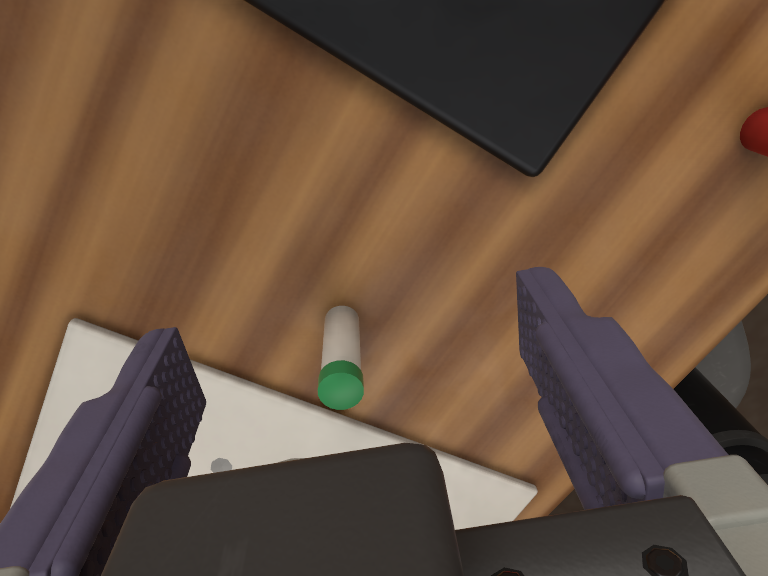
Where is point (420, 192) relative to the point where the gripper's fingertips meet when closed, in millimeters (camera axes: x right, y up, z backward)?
(28, 65, -126)

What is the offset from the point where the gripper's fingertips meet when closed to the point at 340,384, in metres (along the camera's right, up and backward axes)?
(-0.012, -0.030, -0.096)

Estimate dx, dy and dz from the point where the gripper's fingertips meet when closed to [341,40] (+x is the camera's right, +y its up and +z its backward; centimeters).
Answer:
(-1.0, 12.2, -7.8)

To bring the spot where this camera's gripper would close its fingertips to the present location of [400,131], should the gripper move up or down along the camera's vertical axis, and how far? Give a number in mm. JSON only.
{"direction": "up", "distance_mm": 92}

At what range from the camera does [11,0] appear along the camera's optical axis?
0.765ft

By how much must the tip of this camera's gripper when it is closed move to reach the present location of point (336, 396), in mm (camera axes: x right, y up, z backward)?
(-14, -36, -99)

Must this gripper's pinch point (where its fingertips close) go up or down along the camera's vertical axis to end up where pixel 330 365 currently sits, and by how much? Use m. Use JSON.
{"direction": "down", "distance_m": 0.022}

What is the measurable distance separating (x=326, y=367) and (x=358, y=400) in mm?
22

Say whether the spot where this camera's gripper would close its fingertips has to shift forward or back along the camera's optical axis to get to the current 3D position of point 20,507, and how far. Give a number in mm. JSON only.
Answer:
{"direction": "back", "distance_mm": 59}

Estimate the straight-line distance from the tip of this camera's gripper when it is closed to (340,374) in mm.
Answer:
99

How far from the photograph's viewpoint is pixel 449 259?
302mm

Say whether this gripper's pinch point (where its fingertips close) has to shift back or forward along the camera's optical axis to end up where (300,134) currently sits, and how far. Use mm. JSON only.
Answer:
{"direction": "forward", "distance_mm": 109}

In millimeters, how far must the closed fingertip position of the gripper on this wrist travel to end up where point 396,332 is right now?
166

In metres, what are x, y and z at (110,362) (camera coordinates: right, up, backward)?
(-0.156, -0.043, -0.310)

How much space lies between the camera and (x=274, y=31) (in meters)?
0.245

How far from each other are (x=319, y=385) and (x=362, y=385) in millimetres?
20

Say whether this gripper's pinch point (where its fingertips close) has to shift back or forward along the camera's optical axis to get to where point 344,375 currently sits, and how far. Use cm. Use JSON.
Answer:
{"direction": "forward", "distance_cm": 9.5}

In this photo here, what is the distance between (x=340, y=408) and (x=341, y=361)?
0.075 ft

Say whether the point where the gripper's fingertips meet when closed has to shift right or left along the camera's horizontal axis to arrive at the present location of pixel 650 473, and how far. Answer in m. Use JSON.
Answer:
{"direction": "right", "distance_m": 0.050}

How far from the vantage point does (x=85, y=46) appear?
0.797ft
